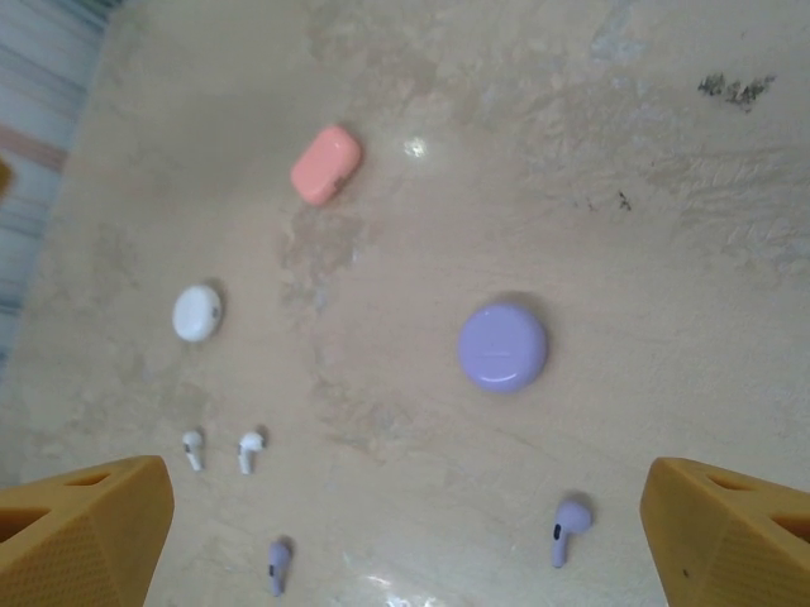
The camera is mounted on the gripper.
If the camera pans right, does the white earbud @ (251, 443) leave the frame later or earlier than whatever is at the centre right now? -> earlier
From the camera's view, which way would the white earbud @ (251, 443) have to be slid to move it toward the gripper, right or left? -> right
